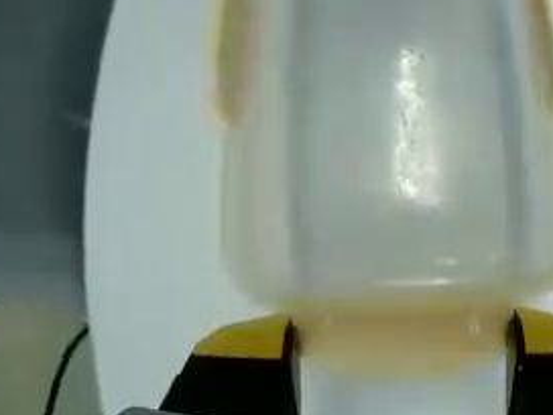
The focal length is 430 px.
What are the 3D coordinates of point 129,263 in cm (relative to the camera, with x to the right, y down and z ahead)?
(-9.0, 3.6, 25.0)

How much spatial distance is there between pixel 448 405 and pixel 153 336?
0.534 feet

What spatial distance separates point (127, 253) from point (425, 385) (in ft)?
0.58

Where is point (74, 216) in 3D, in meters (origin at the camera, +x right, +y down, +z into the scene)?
(-0.141, 0.013, 0.276)

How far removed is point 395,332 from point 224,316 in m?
0.12

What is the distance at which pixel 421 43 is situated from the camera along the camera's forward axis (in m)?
0.16

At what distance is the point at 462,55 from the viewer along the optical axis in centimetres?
15.9

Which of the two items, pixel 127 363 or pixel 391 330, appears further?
pixel 127 363

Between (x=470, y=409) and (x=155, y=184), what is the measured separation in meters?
0.20

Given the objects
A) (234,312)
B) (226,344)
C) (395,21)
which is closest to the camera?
(226,344)

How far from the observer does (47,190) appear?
0.871ft

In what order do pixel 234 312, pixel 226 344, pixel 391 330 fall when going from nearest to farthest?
1. pixel 226 344
2. pixel 391 330
3. pixel 234 312

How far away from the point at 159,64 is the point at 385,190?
6.38 inches

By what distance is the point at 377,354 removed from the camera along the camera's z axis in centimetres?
12.9

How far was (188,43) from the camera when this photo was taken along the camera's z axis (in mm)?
242

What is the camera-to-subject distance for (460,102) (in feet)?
0.52

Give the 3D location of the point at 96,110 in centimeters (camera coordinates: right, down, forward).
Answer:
(-12.3, -5.6, 26.6)

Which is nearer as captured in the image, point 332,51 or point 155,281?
point 332,51

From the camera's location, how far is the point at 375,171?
0.564 ft

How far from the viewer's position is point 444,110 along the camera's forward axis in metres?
0.16

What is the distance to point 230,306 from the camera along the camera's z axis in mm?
224

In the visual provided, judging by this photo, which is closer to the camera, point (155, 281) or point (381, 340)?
point (381, 340)

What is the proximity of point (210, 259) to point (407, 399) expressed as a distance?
12.1cm
